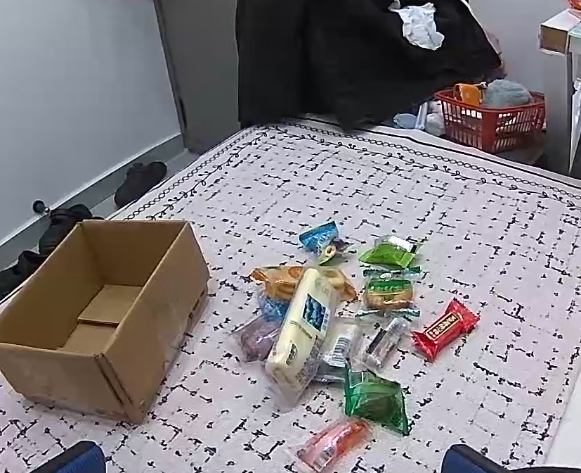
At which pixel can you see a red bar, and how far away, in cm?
(445, 330), 46.4 cm

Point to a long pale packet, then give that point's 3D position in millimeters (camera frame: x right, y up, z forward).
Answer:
[303,336], at (11, -83, 434)

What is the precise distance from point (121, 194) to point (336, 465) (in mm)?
1492

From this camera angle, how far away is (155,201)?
30.25 inches

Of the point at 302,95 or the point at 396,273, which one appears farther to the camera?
the point at 302,95

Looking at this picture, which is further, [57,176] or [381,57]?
[57,176]

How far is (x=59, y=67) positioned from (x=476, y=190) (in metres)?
1.355

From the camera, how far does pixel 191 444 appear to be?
414mm

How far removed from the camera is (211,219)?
71.1 cm

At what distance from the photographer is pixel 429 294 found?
20.80 inches

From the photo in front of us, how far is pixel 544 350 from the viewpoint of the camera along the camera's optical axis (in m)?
0.451

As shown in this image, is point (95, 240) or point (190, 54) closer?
point (95, 240)

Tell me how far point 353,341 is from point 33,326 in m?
0.329

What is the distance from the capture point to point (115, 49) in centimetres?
163.9

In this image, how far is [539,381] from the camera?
424mm

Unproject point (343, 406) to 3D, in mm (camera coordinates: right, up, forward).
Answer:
(46, -143, 428)

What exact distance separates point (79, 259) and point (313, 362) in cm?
31.3

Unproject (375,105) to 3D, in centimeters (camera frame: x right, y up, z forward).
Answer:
(14.3, 22.5, 86.7)

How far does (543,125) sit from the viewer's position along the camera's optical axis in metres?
0.840
